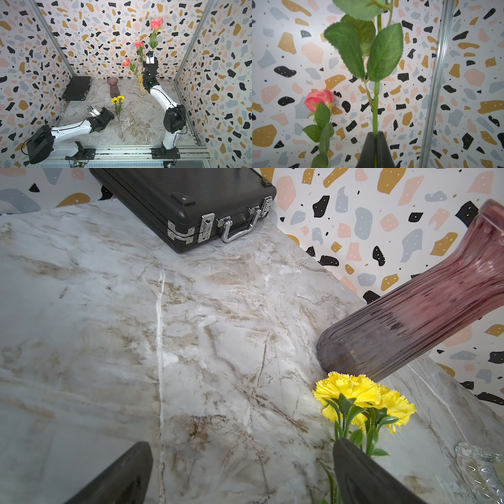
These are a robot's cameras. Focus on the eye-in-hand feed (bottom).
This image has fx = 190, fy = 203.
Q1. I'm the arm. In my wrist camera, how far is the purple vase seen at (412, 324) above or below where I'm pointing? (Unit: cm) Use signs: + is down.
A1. -0.8

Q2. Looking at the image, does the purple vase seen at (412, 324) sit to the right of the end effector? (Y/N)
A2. Y.

